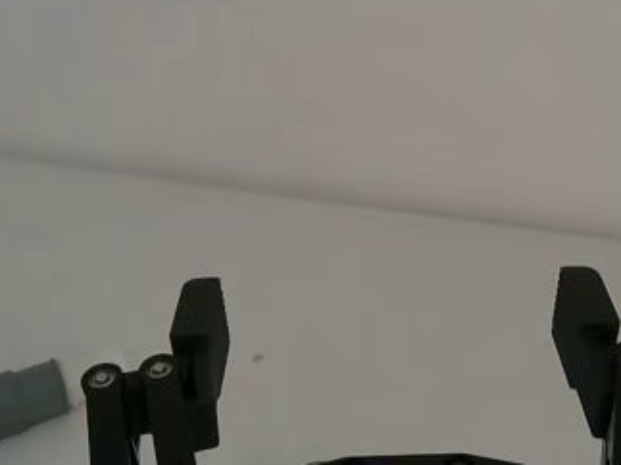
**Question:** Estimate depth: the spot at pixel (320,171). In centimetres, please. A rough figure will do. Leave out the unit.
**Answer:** 59

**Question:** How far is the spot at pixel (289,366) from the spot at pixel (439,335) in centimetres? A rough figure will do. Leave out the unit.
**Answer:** 9

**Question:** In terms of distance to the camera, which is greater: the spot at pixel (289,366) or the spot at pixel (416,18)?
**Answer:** spot at pixel (416,18)

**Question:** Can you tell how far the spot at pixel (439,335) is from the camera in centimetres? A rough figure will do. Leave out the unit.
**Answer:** 44

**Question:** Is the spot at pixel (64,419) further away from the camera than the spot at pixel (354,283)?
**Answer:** no

